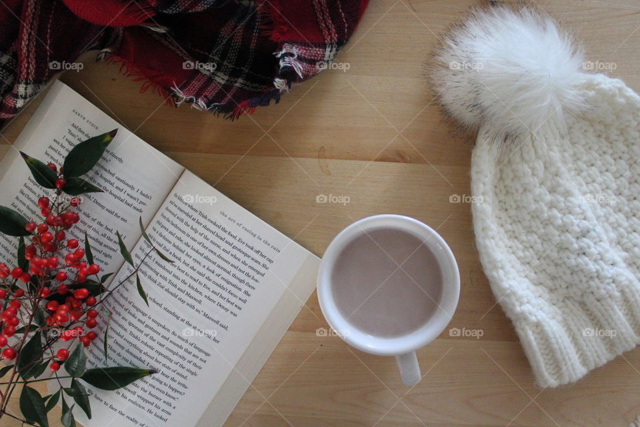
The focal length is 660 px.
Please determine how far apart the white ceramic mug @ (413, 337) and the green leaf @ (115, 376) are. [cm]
22.9 centimeters
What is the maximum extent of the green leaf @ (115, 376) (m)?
0.059 meters
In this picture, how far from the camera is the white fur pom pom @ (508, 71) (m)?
0.465 meters
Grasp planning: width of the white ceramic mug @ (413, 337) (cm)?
9.8 centimeters
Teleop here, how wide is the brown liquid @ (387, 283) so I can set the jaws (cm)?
7.7 centimeters
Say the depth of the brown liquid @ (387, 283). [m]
0.477 meters
